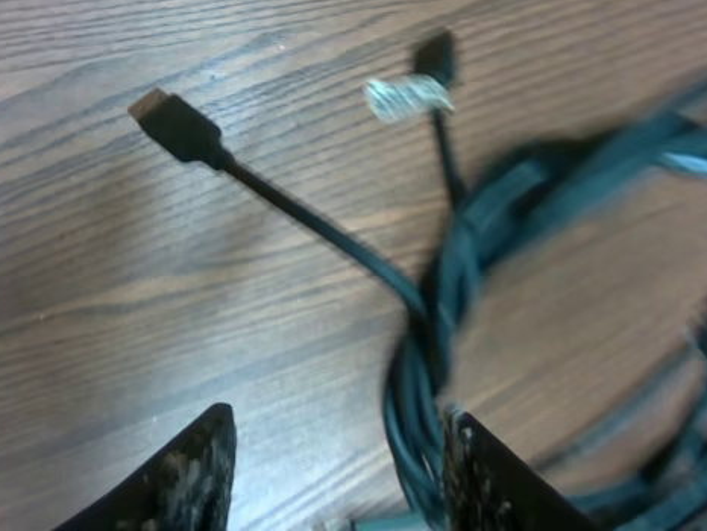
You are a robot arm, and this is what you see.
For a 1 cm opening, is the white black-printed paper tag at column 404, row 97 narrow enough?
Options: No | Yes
No
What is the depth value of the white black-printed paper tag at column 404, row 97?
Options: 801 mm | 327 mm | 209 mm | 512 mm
327 mm
